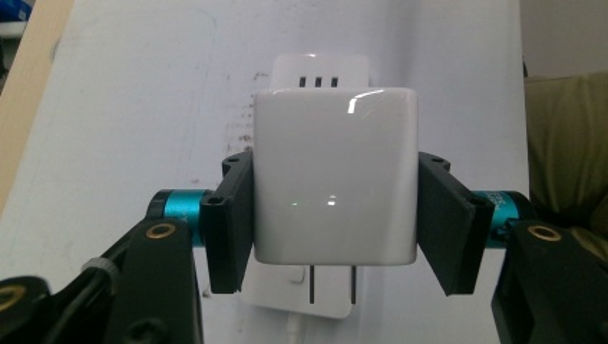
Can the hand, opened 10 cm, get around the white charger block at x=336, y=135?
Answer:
yes
